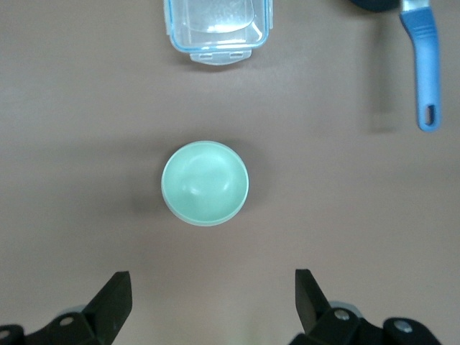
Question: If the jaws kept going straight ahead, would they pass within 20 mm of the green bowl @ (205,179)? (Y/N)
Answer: N

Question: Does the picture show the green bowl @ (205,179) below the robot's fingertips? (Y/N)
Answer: N

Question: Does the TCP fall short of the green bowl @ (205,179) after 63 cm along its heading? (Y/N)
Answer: N

